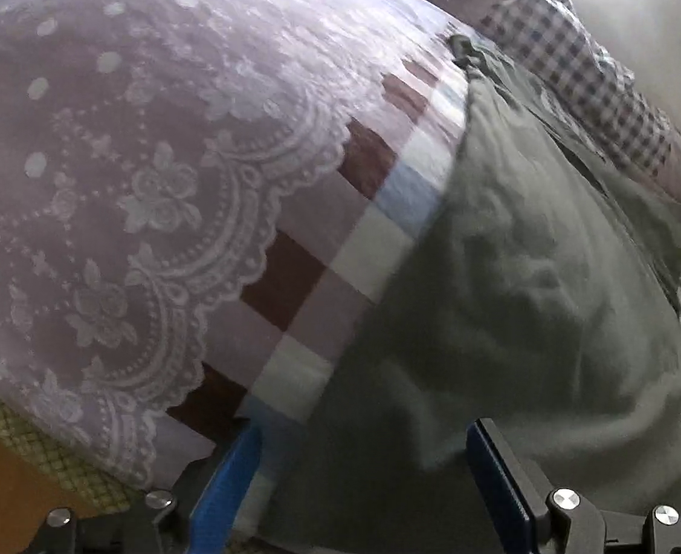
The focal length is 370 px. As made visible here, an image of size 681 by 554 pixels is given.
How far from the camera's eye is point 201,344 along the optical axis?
0.359 ft

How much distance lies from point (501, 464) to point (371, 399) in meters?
0.051

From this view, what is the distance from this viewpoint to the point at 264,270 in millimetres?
115

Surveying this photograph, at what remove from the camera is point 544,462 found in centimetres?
12.3

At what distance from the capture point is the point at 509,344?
0.136 meters

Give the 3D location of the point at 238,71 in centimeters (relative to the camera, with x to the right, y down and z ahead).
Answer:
(-3.6, -7.5, 11.5)

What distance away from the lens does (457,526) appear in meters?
0.117

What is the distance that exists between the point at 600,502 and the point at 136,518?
0.198 meters

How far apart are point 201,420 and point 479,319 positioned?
10.6 cm

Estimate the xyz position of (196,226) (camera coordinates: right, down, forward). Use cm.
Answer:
(-4.4, -1.6, 10.8)

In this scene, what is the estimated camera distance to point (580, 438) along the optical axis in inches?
5.23

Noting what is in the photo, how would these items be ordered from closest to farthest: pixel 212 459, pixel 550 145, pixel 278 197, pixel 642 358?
1. pixel 212 459
2. pixel 278 197
3. pixel 642 358
4. pixel 550 145

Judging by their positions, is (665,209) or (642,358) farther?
(665,209)

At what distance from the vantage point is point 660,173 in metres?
0.744

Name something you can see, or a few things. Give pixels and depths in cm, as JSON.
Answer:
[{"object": "grey-green garment", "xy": [518, 296], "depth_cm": 13.9}, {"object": "bed sheet", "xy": [84, 151], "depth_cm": 9.6}]

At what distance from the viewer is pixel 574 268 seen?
0.521ft

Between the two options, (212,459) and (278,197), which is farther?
(278,197)
